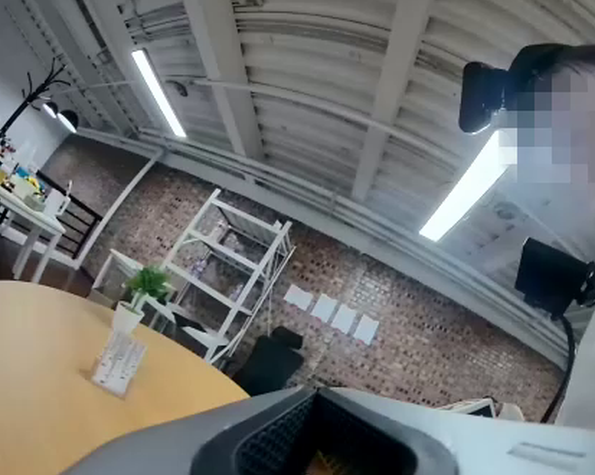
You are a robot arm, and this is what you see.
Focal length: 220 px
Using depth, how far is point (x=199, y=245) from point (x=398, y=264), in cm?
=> 328.6cm
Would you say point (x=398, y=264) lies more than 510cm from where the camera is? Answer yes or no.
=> no
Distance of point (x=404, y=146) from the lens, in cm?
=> 235.5cm
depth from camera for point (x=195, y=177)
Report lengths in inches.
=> 170.1in
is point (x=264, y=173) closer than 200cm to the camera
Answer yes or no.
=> no
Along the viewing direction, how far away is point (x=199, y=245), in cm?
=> 356.9cm
